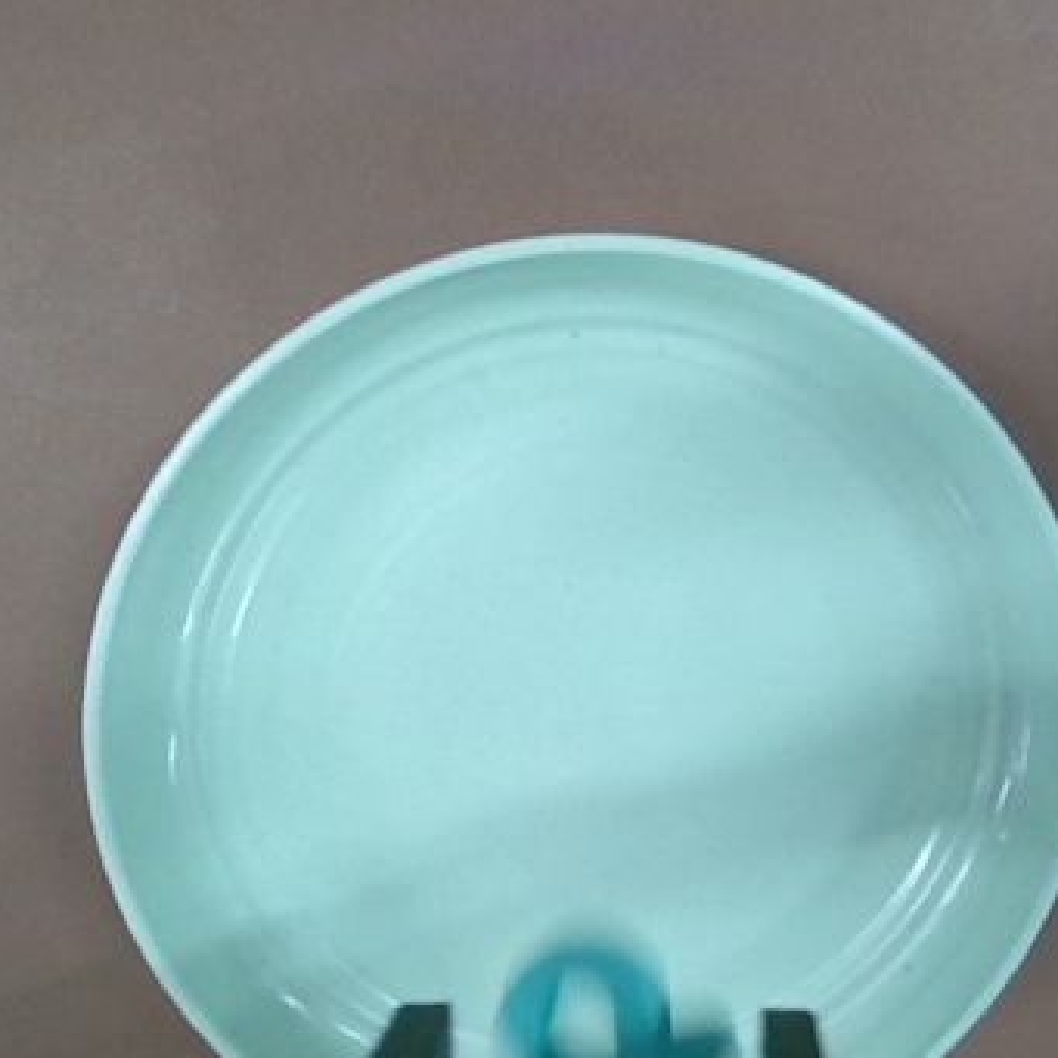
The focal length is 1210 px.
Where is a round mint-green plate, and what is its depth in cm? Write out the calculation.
Location: (591, 653)
Edge pixels: (130, 522), (1051, 902)
Apparent span = sqrt((1051 - 130)^2 + (902 - 522)^2) = 996 px
Actual span ≈ 19.6 cm
Depth = focal length * actual span / apparent span = 1210 * 19.6 / 996 = 23.8 cm
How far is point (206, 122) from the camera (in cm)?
22.5
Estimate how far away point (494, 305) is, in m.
0.225
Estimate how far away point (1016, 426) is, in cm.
25.5
